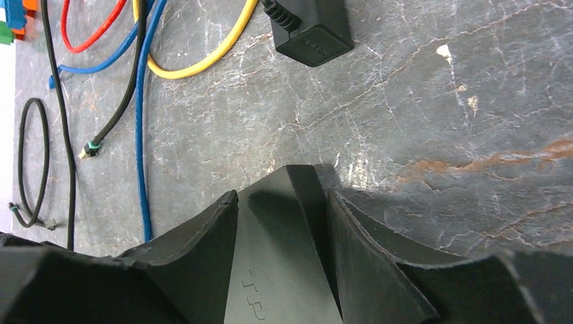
Estimate how much forward motion is left before the fingertips come level with the black power adapter.
(A) 4.2cm (B) 7.2cm (C) 2.5cm

A

how much do we shift the wrist sideways to center the fingers on the black power adapter

right: 1.1cm

